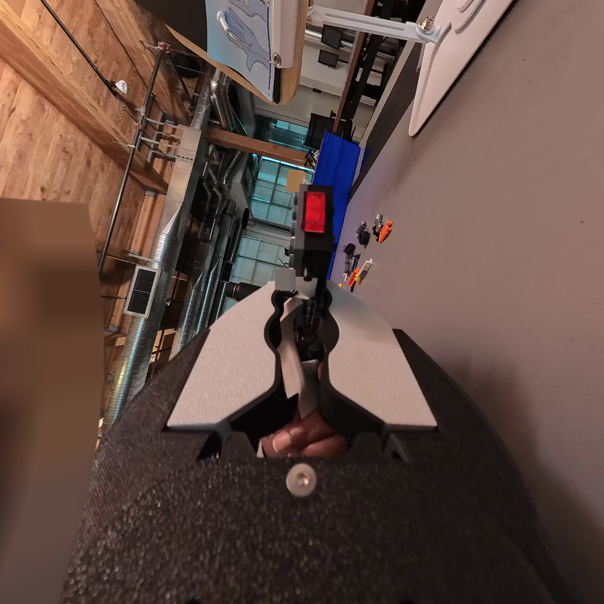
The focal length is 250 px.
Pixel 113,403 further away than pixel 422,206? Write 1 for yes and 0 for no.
1
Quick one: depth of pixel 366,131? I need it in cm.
The camera is 63.4 centimeters from pixel 366,131.
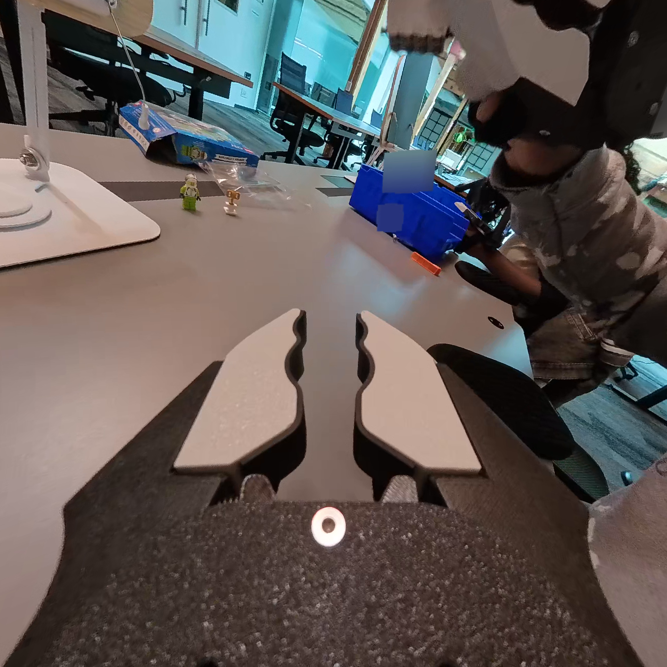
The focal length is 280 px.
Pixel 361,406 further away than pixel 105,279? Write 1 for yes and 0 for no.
0
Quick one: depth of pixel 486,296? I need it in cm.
The camera is 65.4 centimeters from pixel 486,296.
